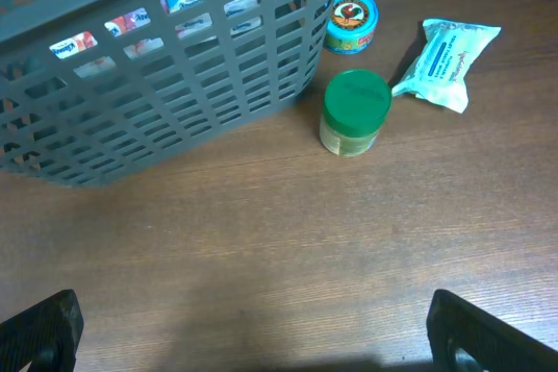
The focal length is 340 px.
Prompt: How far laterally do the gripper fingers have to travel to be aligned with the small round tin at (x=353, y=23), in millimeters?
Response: right: 120 mm

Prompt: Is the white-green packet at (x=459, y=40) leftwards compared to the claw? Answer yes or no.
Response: no

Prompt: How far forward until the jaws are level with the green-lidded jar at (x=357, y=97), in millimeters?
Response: 273 mm

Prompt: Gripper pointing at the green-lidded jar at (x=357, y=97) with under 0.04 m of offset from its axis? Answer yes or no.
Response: no

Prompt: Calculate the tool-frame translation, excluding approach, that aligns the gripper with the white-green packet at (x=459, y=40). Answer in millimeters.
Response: right: 241 mm; up: 61 mm

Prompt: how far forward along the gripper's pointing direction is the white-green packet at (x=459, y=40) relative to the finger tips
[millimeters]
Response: 365 mm

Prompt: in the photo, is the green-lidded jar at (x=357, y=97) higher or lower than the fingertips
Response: higher

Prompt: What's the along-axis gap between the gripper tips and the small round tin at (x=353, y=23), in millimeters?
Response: 399 mm

